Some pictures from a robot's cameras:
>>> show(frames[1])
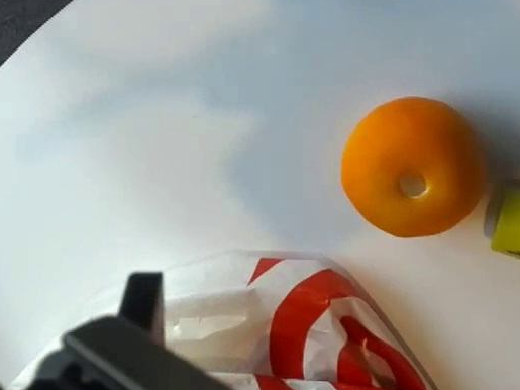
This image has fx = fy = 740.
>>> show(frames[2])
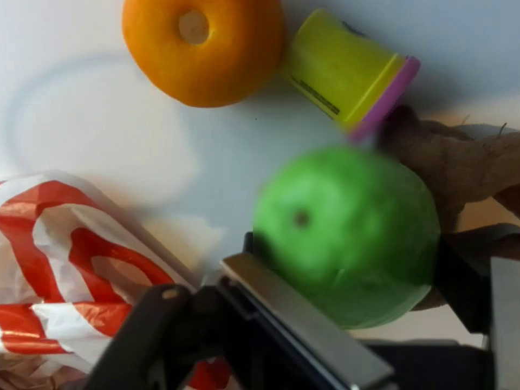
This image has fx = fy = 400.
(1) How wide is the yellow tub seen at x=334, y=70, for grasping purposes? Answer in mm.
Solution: 38
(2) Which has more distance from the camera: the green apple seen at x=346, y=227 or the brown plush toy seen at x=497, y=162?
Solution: brown plush toy
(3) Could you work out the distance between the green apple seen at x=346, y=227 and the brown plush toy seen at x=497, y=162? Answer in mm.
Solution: 90
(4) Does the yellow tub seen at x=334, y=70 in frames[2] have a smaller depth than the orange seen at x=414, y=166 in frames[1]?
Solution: yes
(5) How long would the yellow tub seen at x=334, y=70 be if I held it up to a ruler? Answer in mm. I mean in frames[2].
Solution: 57
